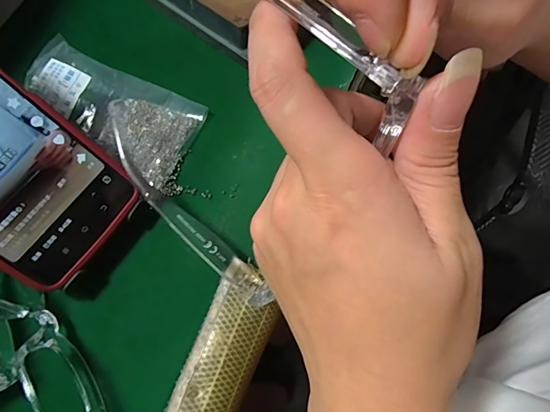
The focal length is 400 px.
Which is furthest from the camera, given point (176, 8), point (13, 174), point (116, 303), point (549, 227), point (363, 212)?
point (549, 227)

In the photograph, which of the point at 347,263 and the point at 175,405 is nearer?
the point at 347,263

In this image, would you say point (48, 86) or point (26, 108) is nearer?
point (26, 108)

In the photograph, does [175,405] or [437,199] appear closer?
[437,199]

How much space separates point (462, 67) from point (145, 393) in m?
0.22

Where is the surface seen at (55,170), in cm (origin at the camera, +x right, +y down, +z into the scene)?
(-12.2, -2.0, 21.9)

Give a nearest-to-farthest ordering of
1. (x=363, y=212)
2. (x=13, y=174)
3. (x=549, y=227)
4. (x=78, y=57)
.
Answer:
(x=363, y=212), (x=13, y=174), (x=78, y=57), (x=549, y=227)

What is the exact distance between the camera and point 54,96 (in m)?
0.25

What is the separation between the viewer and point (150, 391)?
0.22 m

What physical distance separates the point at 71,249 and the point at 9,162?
56 mm

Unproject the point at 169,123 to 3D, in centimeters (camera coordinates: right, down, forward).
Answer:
(-7.4, -5.8, 27.9)

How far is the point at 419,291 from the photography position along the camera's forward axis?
112mm

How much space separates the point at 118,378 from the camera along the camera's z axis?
224 mm

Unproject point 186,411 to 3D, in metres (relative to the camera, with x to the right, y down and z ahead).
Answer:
(-0.048, 0.111, 0.215)

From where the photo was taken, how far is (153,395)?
0.22 metres

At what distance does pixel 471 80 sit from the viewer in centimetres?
10.5

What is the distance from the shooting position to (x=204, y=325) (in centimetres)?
23.2

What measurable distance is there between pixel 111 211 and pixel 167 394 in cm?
11.0

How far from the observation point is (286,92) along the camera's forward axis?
11.0cm

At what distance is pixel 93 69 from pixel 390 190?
24.9 cm

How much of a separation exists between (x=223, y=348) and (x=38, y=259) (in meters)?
0.11

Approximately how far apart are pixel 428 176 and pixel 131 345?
0.634ft

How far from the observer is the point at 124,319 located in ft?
0.77
